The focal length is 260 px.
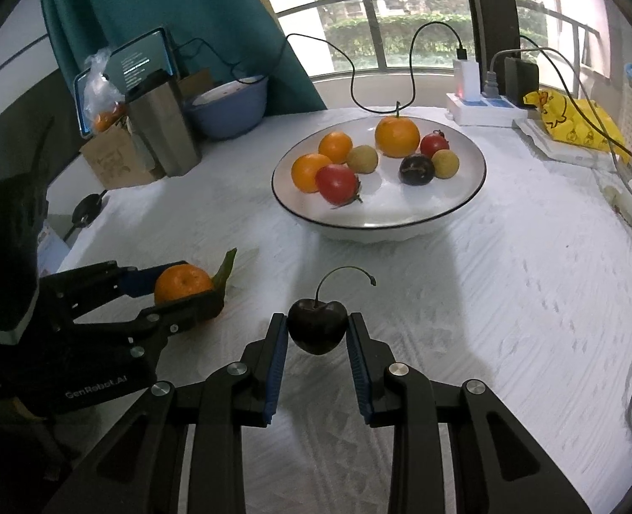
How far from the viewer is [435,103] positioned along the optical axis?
4.499 feet

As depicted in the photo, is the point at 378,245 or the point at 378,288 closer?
the point at 378,288

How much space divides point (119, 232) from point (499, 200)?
449 millimetres

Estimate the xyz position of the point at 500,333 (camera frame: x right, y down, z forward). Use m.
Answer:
(0.099, 0.041, 0.108)

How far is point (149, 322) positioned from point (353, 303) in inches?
4.43

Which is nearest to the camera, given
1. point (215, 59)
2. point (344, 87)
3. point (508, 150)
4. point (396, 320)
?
point (396, 320)

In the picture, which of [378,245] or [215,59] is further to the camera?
[215,59]

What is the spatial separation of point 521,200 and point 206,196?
320 mm

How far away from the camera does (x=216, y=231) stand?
0.227 m

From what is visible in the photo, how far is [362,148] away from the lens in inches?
8.03

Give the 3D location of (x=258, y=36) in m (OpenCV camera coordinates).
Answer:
(-0.088, -0.337, 0.282)

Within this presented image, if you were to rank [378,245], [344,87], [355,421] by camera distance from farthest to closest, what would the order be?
[344,87], [378,245], [355,421]

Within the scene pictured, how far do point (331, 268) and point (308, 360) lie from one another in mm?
62

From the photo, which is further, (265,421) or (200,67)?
(200,67)

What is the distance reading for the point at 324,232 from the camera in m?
0.164

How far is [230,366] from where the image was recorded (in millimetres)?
78

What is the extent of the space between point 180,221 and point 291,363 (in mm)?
210

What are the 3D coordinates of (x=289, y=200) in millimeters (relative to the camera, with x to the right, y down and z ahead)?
(-21, -43, 195)

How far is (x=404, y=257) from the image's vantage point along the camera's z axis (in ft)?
0.517

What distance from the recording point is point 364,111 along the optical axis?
0.343 metres

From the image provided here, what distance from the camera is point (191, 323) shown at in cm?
12.9

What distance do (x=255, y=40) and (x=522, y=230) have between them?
0.432 metres

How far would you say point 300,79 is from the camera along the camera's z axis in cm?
34.0
